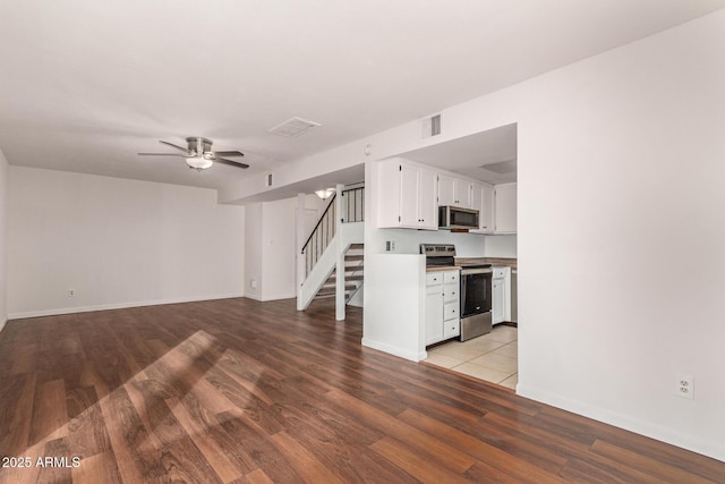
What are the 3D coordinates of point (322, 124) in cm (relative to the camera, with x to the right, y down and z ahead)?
(-46, -135, 396)

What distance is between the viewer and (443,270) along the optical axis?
4270 millimetres

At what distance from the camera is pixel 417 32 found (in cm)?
229

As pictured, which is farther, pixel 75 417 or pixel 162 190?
pixel 162 190

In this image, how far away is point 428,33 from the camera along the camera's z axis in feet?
7.55

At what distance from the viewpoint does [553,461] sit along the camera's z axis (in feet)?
6.54

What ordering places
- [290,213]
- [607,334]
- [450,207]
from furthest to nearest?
1. [290,213]
2. [450,207]
3. [607,334]

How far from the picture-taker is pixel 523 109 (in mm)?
2945

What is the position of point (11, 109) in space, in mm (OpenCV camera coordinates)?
(-3549, -1342, 3488)

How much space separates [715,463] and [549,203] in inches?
72.8

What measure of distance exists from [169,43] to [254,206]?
607 cm

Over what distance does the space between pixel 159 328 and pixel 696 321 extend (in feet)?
20.3

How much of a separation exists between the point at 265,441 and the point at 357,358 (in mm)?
1754

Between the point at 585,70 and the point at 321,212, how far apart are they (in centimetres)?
712

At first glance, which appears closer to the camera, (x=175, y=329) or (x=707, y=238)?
(x=707, y=238)

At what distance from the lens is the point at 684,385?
2.16m

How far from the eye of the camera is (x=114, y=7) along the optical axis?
80.1 inches

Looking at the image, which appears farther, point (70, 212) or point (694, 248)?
point (70, 212)

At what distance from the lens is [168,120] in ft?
12.5

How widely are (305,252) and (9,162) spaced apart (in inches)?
200

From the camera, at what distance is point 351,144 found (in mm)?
4633

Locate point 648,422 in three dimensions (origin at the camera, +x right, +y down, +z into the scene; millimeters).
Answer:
(1889, 1189, 2275)

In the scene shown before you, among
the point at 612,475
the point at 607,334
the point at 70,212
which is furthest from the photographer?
the point at 70,212
